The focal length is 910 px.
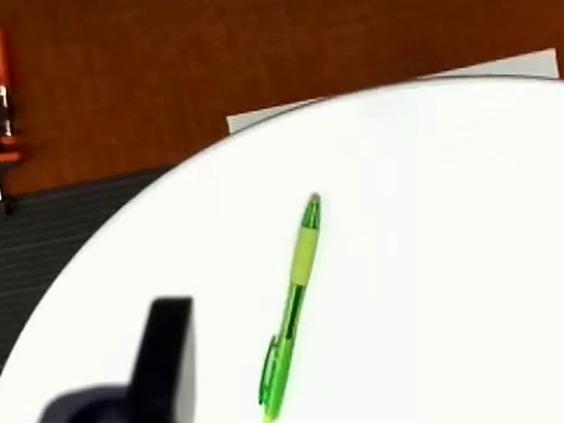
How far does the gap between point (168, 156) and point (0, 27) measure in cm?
28.8

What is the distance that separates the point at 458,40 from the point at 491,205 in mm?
768

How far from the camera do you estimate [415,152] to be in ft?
1.554

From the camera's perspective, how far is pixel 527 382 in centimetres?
50.2

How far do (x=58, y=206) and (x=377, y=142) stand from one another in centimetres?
90.3

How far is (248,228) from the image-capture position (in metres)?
0.491

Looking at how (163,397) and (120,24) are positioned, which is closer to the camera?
(163,397)

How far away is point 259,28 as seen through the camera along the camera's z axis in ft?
3.987

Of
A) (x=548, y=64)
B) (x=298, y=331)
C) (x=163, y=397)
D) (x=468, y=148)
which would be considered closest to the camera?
(x=163, y=397)

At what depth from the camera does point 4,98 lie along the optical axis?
49.14 inches

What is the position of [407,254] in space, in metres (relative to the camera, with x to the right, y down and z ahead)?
(0.068, 0.023, 0.489)

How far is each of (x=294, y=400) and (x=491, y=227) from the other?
14.8 cm

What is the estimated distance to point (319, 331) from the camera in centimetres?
50.5

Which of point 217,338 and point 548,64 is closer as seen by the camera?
point 217,338

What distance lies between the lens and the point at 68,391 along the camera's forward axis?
1.717 feet

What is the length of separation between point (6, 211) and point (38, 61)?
22.4 centimetres

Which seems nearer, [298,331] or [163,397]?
[163,397]

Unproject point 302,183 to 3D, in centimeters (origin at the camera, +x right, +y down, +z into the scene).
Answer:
(1.1, -1.5, 48.2)

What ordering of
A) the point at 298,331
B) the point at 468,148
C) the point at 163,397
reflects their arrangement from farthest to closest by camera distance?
the point at 298,331 → the point at 468,148 → the point at 163,397

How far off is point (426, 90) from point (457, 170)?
4.5cm

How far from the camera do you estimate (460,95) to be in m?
0.464

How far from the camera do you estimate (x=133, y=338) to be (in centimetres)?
51.3

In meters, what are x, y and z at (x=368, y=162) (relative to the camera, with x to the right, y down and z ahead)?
(0.045, -0.026, 0.477)
